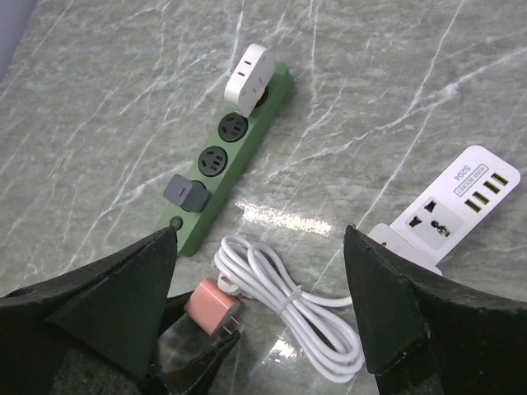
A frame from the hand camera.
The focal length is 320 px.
Measured along the approach axis, the fingertips are short of the white plug near (x=253, y=73) by 20.9 centimeters.
Measured at the fingertips, my distance to the green power strip is 21.7 centimeters.
The left/right gap between the gripper fingers and the white plug near (x=253, y=73) measures 1.2 centimeters to the left.
